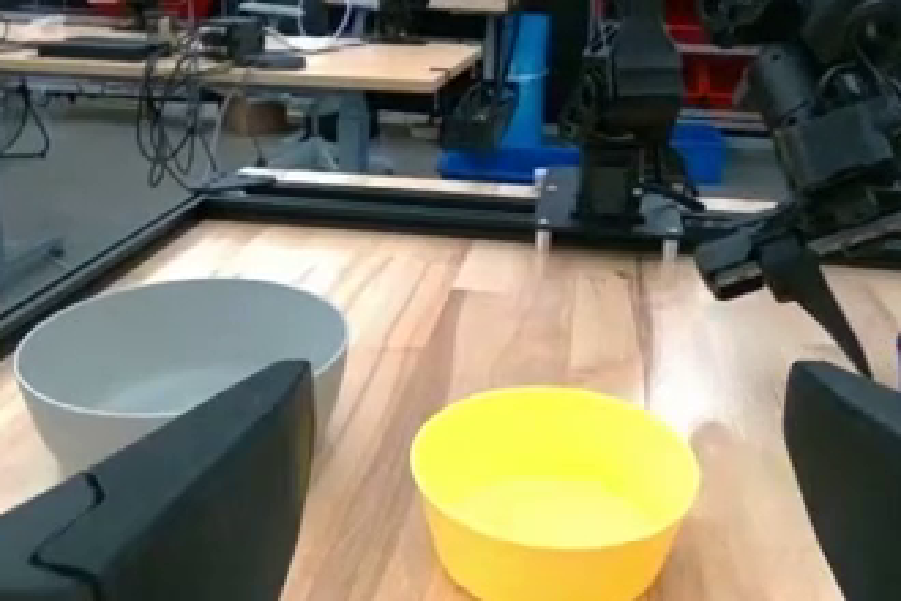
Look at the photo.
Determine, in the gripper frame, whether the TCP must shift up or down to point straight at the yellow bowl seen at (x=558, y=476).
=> down
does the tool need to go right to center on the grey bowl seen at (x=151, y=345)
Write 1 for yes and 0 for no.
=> 0
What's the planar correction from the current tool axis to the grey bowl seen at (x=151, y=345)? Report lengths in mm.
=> left: 190 mm, down: 157 mm
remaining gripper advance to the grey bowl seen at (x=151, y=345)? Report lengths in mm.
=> 340 mm
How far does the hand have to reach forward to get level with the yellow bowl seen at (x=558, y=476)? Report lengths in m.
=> 0.260 m
